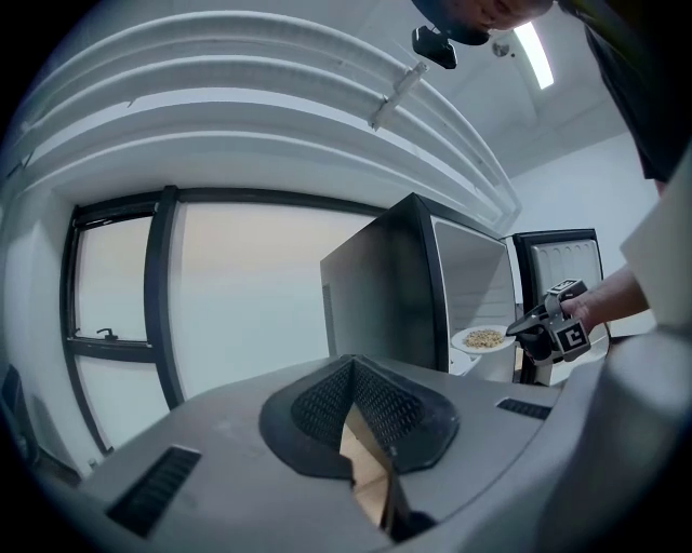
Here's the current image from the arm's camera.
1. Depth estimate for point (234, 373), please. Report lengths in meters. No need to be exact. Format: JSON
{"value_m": 0.67}
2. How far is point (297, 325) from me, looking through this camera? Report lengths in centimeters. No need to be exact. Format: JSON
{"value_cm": 85}
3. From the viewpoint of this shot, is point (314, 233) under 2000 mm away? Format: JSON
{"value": true}
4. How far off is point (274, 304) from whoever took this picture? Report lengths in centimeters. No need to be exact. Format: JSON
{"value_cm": 82}
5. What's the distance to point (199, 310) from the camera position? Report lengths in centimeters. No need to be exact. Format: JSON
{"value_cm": 65}
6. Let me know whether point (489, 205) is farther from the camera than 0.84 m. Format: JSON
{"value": true}
